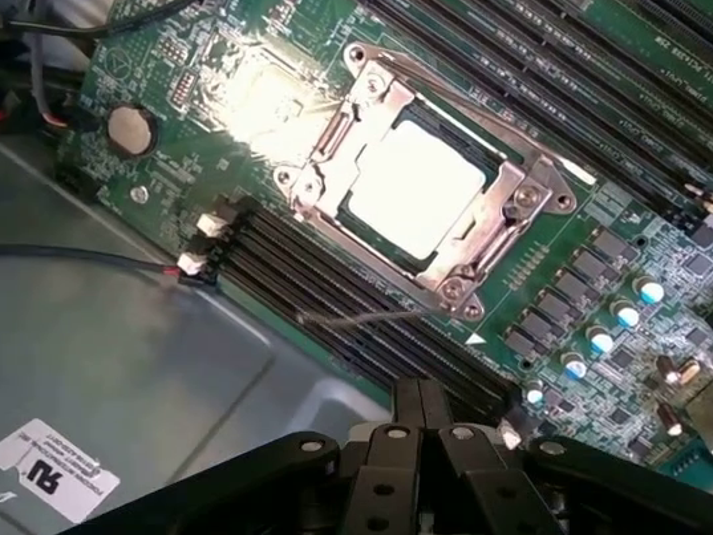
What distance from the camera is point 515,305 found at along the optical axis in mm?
207

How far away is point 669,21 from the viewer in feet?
0.509

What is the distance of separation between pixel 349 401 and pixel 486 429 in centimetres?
12.5

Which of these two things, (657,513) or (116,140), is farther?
(116,140)

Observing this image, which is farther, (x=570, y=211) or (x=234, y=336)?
(x=234, y=336)

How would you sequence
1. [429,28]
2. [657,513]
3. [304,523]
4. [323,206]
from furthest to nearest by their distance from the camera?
[323,206] → [429,28] → [304,523] → [657,513]

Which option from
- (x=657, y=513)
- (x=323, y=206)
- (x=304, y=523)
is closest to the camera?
(x=657, y=513)

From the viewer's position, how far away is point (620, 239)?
18.4 cm

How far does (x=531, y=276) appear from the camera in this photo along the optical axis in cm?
20.1

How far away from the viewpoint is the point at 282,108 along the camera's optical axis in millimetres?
205

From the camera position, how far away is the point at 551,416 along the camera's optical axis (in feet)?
0.719

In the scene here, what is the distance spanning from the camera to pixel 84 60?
0.237 metres

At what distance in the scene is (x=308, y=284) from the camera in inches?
8.82

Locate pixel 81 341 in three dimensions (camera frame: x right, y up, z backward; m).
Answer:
(-0.093, -0.025, -0.180)

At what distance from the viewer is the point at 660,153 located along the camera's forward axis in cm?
17.4

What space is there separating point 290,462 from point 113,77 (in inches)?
7.50

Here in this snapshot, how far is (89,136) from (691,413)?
0.906 feet

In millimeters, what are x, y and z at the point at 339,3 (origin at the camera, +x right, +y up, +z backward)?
(-6, 96, -187)

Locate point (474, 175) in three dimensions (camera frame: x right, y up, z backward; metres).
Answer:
(0.043, 0.033, -0.187)

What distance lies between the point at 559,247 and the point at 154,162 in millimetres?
172

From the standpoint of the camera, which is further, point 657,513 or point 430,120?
point 430,120

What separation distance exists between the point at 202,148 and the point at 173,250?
0.050 metres

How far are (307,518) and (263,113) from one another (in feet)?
0.509
